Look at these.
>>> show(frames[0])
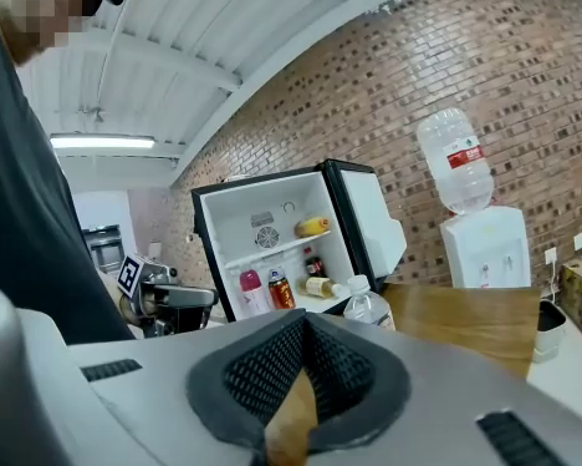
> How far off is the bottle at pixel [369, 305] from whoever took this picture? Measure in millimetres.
265 millimetres.
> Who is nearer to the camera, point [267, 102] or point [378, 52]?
Point [378, 52].
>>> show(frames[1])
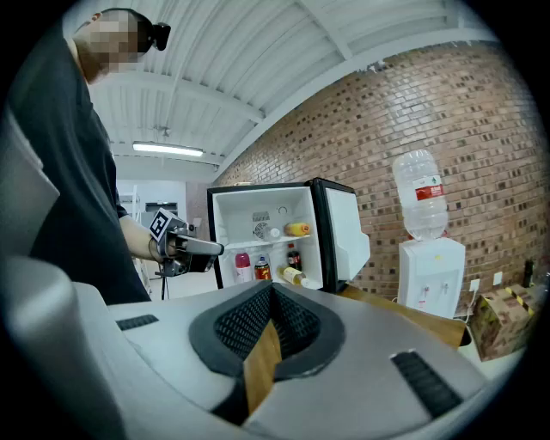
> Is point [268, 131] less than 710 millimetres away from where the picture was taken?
No.
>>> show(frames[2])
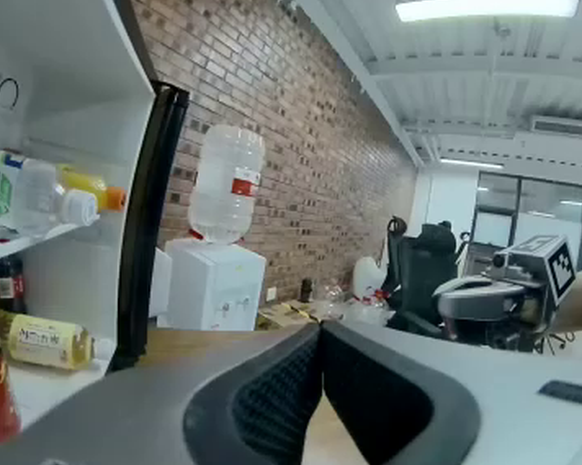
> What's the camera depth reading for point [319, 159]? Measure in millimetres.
2007 millimetres.
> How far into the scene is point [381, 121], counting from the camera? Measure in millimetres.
2915 millimetres.
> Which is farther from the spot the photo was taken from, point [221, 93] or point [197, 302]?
Point [221, 93].
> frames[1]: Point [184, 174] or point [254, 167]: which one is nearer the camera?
Point [254, 167].
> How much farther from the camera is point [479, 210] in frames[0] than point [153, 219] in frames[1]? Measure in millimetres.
319 millimetres.
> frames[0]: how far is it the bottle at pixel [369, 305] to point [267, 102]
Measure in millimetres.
1893 millimetres.
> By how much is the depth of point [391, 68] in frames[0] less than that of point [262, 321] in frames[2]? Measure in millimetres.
803 millimetres.
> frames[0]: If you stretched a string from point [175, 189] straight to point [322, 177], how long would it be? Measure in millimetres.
3402 millimetres.
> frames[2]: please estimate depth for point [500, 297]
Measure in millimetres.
211 millimetres.
